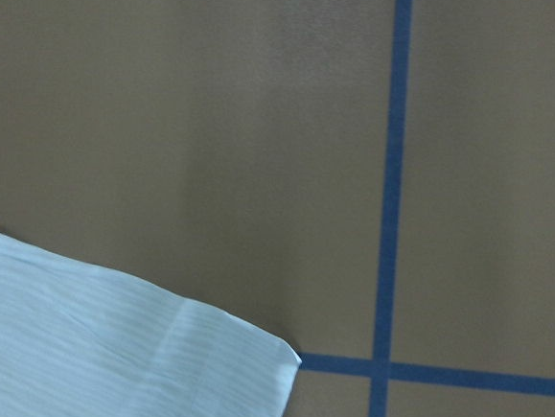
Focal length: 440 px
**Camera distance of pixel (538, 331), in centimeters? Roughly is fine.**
25 cm

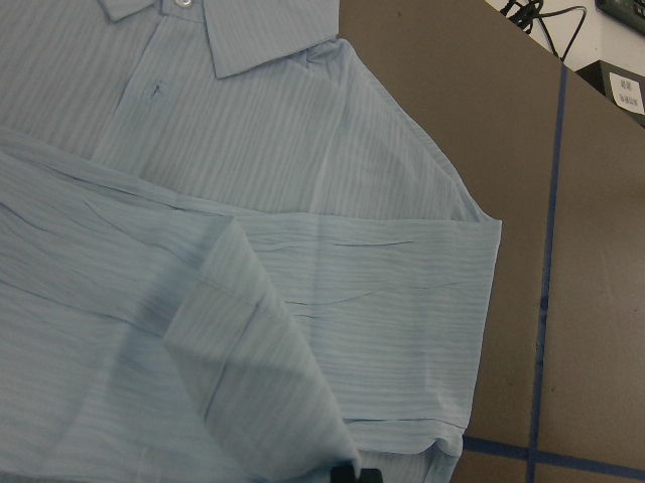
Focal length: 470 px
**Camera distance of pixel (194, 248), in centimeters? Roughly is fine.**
27 cm

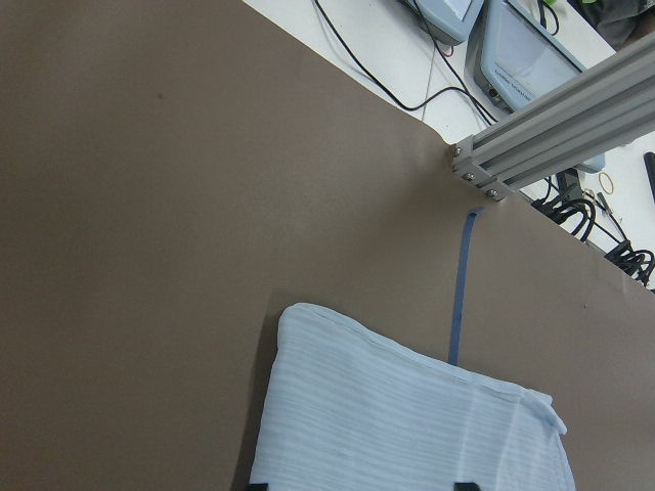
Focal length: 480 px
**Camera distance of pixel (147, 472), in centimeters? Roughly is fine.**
24 cm

